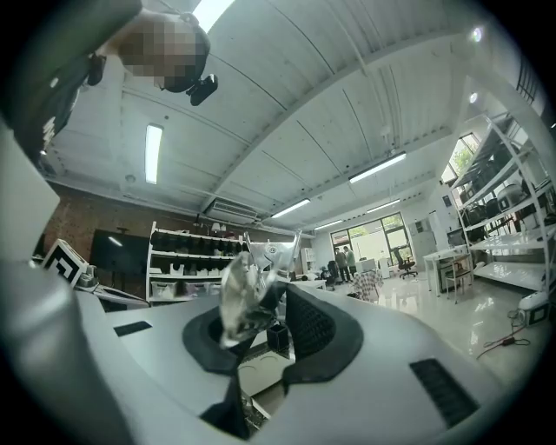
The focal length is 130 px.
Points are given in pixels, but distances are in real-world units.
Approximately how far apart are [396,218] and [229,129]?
454.2 centimetres

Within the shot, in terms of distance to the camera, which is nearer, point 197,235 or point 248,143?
point 248,143

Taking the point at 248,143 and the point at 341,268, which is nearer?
the point at 248,143

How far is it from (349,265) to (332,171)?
3004 millimetres

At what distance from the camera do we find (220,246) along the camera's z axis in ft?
7.781

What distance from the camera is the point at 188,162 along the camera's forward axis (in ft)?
5.252

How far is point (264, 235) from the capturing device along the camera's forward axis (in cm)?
365.9

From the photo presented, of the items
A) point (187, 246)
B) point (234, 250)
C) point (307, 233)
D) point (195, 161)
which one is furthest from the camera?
point (307, 233)

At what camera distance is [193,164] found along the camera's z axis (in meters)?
1.666

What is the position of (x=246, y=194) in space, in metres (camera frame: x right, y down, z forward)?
(-0.638, -0.473, 2.595)

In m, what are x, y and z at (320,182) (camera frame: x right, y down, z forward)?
(0.817, -0.682, 2.404)

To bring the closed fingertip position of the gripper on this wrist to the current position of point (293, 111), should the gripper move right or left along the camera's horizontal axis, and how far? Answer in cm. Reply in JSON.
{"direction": "right", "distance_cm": 16.1}

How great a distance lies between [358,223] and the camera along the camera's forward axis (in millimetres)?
3657

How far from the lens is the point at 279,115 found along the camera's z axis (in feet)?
3.967

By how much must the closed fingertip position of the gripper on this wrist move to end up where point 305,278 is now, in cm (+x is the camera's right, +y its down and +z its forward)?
(72.5, 153.3, 306.6)

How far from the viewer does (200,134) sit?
4.163 ft

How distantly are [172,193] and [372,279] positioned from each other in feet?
13.628

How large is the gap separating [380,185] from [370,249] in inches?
74.69

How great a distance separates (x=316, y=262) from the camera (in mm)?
4240

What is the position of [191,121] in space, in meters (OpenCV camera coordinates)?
(-0.950, -1.063, 1.094)

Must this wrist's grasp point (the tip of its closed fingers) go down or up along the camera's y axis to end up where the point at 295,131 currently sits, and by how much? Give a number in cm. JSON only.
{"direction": "up", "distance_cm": 111.3}

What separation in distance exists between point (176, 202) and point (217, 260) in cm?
160.4

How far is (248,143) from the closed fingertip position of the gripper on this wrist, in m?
1.757

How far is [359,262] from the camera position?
221.0 cm

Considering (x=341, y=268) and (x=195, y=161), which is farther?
(x=341, y=268)

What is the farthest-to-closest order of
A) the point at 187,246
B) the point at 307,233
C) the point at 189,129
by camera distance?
the point at 307,233 > the point at 187,246 > the point at 189,129

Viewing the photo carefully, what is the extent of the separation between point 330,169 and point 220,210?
2235mm
